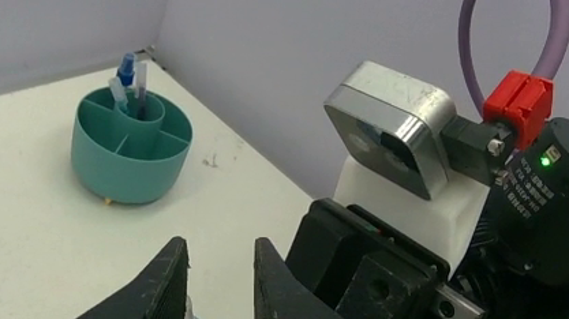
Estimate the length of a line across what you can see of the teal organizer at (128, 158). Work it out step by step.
Actual size ≈ 13.0 cm
Edges: (122, 202), (137, 101)
Apparent size = √((137 − 122)² + (202 − 101)²) = 102 px
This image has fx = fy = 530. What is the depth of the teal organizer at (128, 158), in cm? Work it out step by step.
Distance = focal length × actual size / apparent size = 530 × 13.0 / 102 = 67.5 cm
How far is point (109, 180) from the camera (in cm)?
65.4
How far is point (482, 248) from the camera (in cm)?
24.1
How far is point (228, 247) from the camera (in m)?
0.71
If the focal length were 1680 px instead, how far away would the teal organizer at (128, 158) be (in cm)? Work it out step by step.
Distance = focal length × actual size / apparent size = 1680 × 13.0 / 102 = 214.1 cm
